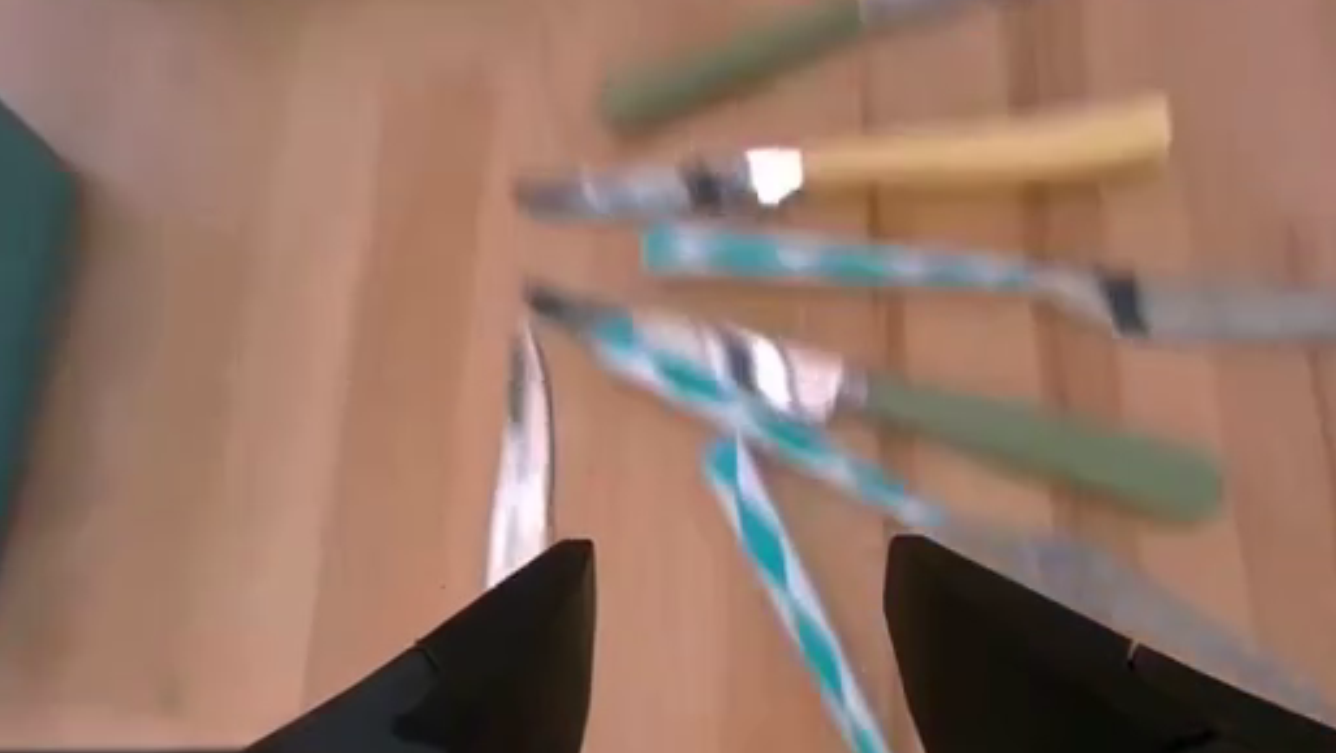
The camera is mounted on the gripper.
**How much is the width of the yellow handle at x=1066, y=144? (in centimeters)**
It's about 2.2 centimeters across.

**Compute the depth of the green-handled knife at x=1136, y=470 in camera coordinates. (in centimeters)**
Approximately 24.0 centimeters.

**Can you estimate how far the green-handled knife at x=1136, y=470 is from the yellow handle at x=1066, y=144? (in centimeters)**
My estimate is 11.0 centimeters.

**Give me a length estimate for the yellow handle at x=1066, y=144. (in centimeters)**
It's 11.7 centimeters long.

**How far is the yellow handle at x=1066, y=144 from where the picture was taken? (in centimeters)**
The camera is 27.3 centimeters from the yellow handle at x=1066, y=144.

